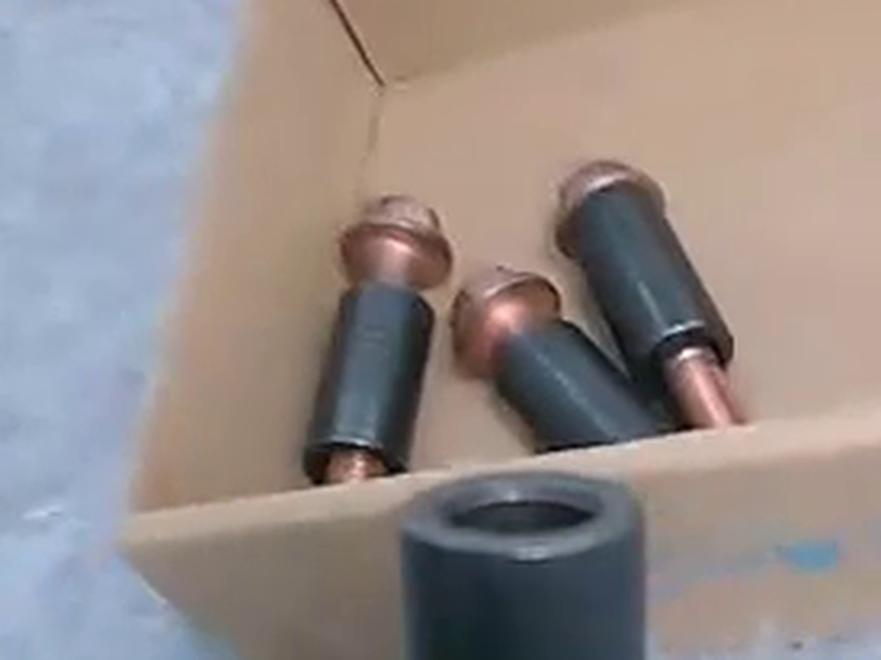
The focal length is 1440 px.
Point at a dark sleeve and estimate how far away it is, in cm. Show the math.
Pixel: (517, 658)
Edge pixels: (405, 603), (645, 603)
Apparent size = 645 - 405 = 240 px
True size ~ 1.6 cm
Depth = focal length * true size / apparent size = 1440 * 1.6 / 240 = 9.6 cm
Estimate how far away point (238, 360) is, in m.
0.235
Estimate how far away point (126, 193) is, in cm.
32.5
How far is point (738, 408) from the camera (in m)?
0.229
